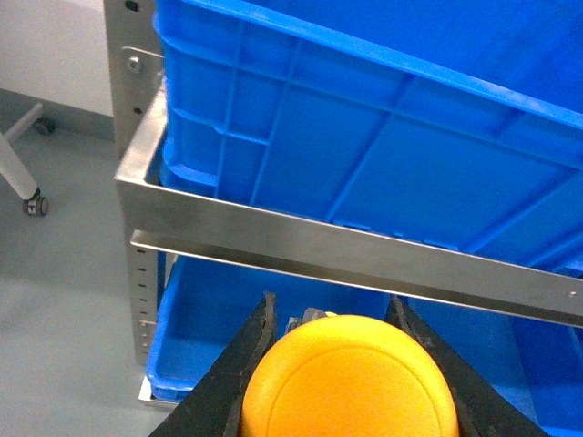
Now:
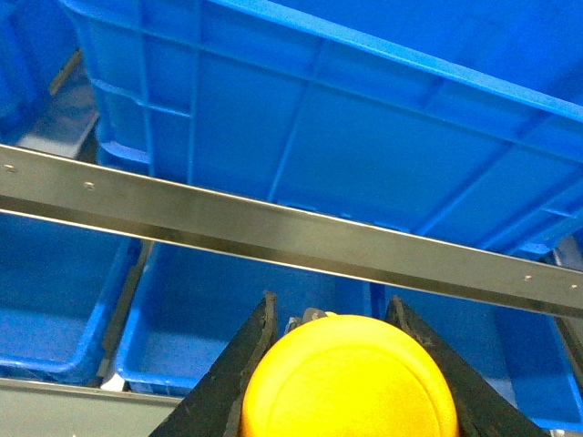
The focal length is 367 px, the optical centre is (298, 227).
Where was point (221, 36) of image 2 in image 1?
[312, 72]
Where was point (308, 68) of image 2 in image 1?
[391, 101]
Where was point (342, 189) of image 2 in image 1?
[402, 211]
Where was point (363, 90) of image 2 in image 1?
[442, 121]
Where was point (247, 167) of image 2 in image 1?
[313, 190]
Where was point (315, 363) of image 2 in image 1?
moved
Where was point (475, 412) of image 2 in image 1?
on the gripper
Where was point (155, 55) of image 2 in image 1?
[242, 88]
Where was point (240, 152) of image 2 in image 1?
[308, 176]
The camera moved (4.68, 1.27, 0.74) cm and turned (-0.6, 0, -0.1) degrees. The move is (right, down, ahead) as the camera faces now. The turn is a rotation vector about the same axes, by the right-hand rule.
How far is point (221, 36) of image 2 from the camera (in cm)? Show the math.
Match in image 1: (312, 72)
Lens distortion: small
With the camera's turn undone = (312, 72) rotated by (0.6, 0, 0.1) degrees = (312, 67)
Shift in x = 312 - 221 = 91 px
Pixels from centre = 312 - 298 = 14 px
Depth = (focal length × move right - pixels from centre × move ahead) / shift = (367 × 4.68 - 14 × 0.74) / 91 = (1717.56 - 10.36) / 91 = 1707.2 / 91 = 18.8 cm
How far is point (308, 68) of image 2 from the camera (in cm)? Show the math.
Match in image 1: (391, 101)
Lens distortion: small
With the camera's turn undone = (391, 101) rotated by (0.6, 0, 0.1) degrees = (392, 97)
Shift in x = 392 - 308 = 84 px
Pixels from centre = 392 - 298 = 94 px
Depth = (focal length × move right - pixels from centre × move ahead) / shift = (367 × 4.68 - 94 × 0.74) / 84 = (1717.56 - 69.56) / 84 = 1648 / 84 = 19.6 cm
